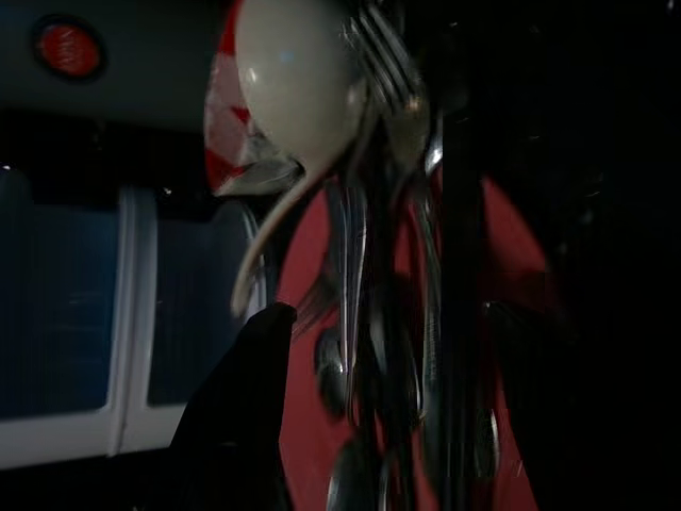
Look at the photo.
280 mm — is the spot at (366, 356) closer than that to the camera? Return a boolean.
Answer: true
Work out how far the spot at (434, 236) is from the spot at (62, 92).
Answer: approx. 327 mm
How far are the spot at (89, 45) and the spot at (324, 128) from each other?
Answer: approx. 242 mm
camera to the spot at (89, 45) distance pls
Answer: approx. 318 mm
